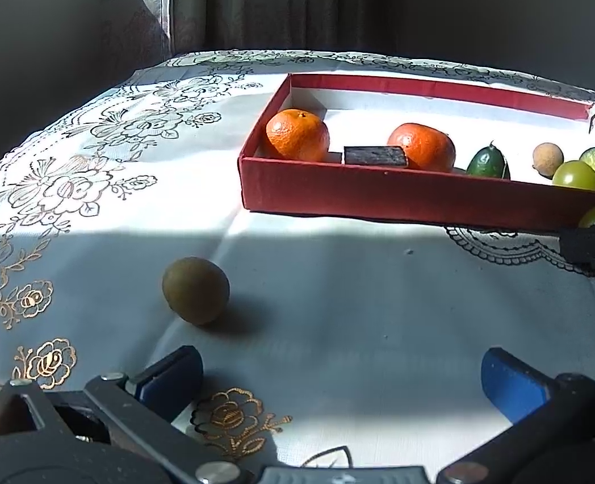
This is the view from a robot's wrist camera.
- more distant of pixel (175, 196) / pixel (198, 41): pixel (198, 41)
- pixel (254, 314) depth: 7.1 in
- distance camera to pixel (40, 232): 9.3 in
